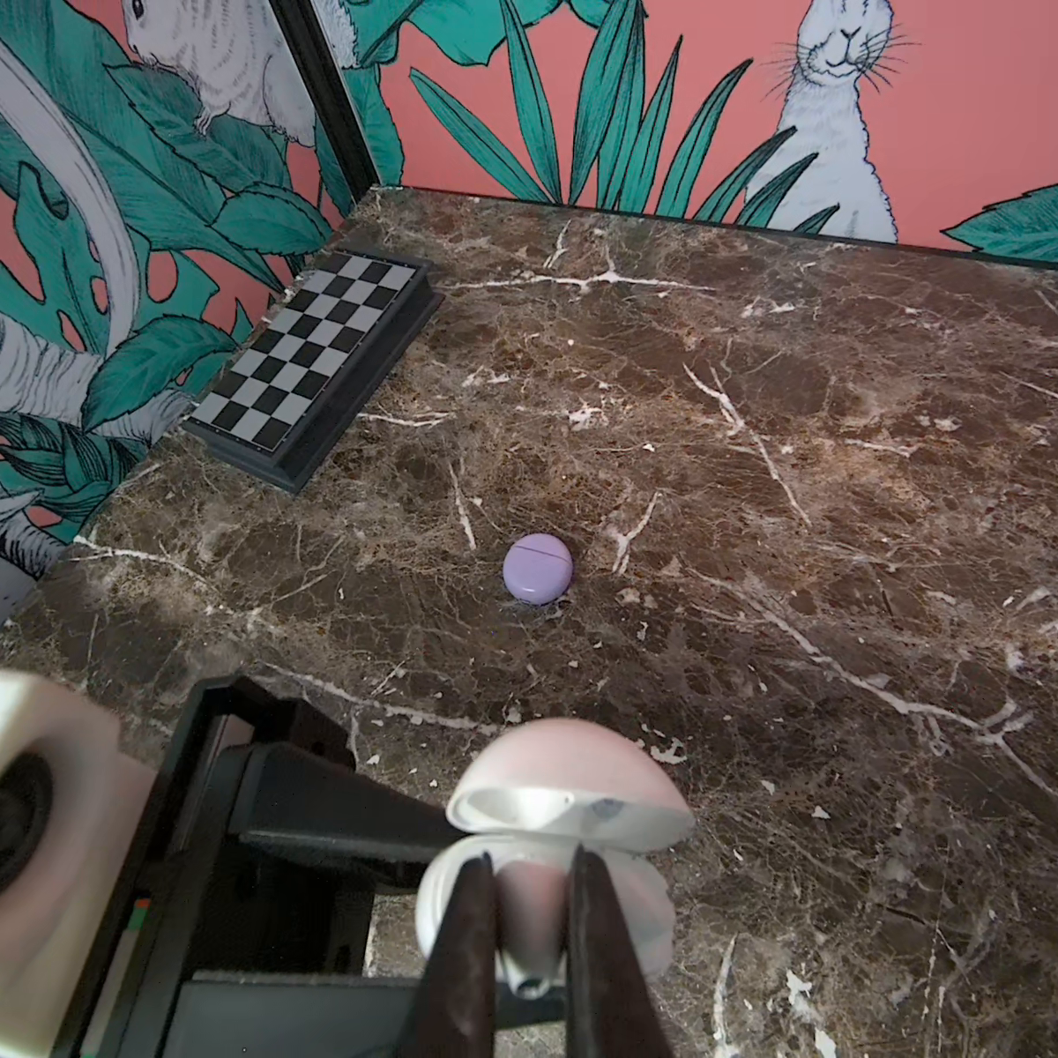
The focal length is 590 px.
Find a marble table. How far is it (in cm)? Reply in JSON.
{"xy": [968, 459], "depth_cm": 41.1}
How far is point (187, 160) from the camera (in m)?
0.592
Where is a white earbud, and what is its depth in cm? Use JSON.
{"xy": [527, 944], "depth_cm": 9.3}
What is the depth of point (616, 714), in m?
0.378
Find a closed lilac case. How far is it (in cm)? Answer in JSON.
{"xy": [538, 569], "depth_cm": 41.4}
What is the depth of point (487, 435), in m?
0.510
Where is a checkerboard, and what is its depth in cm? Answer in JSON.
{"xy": [316, 358], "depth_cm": 54.7}
